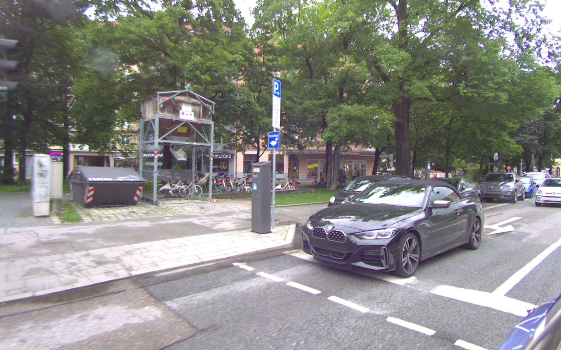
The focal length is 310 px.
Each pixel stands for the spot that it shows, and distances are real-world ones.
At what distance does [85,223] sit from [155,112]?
17.8ft

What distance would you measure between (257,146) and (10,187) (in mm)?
29951

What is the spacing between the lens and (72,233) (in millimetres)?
6670

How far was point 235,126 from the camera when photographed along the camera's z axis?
16.3m

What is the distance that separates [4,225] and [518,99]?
25527 mm

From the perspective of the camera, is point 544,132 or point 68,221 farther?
point 544,132

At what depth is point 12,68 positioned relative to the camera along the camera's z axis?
14.0 ft

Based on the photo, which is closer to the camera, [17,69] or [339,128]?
[17,69]

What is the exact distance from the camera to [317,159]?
4277cm

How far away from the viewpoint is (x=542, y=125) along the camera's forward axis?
4304 centimetres

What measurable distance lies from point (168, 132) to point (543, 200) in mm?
18223

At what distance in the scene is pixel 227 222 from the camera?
8.56 m

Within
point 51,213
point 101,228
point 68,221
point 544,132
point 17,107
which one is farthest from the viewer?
point 544,132

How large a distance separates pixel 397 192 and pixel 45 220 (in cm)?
858

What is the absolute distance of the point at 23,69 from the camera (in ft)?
14.6

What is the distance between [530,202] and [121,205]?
67.6ft

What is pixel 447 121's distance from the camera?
31.2 meters

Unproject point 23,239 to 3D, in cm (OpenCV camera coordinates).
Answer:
(-503, 122, 601)

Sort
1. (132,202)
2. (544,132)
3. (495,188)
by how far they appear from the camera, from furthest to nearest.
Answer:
(544,132) > (495,188) > (132,202)

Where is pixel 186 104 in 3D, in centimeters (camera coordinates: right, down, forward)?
(-377, -273, 1235)

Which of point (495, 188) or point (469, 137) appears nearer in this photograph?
point (495, 188)

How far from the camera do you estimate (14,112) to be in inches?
670

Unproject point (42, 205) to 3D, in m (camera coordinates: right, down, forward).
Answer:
(-6.40, 0.79, 8.27)
